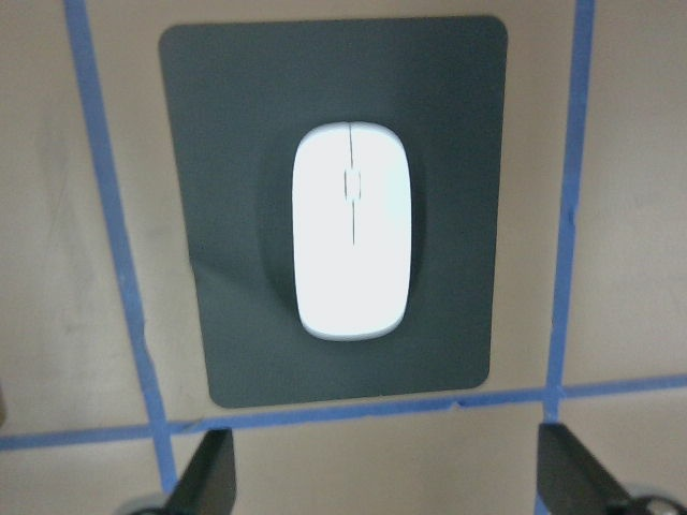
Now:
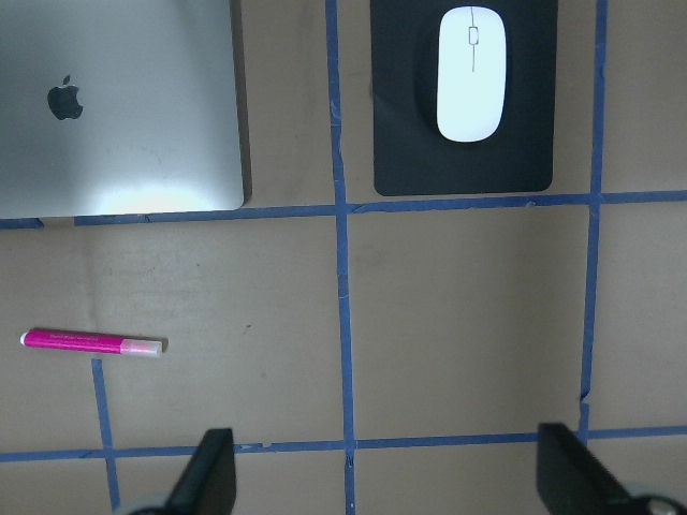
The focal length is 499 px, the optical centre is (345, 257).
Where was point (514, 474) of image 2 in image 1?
out of view
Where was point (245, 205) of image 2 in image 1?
[0, 432]
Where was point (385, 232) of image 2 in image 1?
[235, 455]
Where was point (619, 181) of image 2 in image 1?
[589, 369]
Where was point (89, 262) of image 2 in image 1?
out of view
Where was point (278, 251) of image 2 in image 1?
[68, 490]
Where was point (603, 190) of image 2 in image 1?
[565, 381]
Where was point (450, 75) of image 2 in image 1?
[315, 246]
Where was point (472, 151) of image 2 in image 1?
[365, 343]
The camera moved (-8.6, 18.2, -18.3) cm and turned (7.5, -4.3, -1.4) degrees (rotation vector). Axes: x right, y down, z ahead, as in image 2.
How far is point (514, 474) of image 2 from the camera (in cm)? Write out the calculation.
Same point in image 1: out of view, so can't triangulate
Estimated depth ≈ 52.0 cm
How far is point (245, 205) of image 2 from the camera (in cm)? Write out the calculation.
Same point in image 1: (0, 432)
Lens distortion: small
Without the rotation = (0, 432) rotated by (-7.5, 4.3, 1.4) degrees = (31, 490)
Shift in y = 490 - 205 = 285 px
Pixels from centre = 490 - 257 = 233 px
Depth = (focal length · move down - pixels from centre · move ahead) / shift = (499 · 18.2 - 233 · (-18.3)) / 285 = (9081.8 - (-4263.9)) / 285 = 13345.7 / 285 = 46.8 cm
